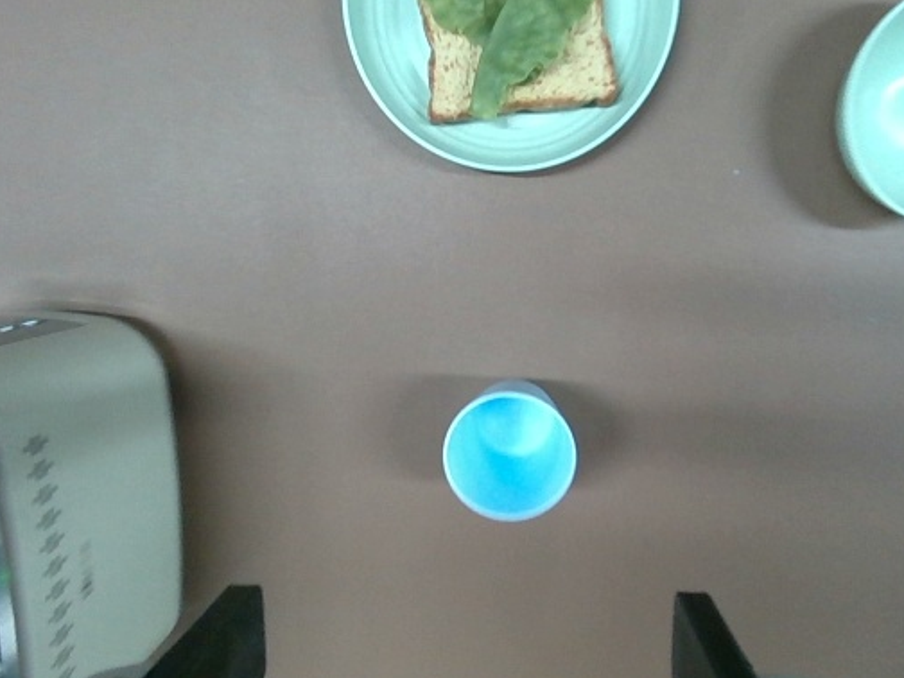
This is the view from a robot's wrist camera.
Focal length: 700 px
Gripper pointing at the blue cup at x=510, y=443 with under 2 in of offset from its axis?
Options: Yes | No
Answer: Yes
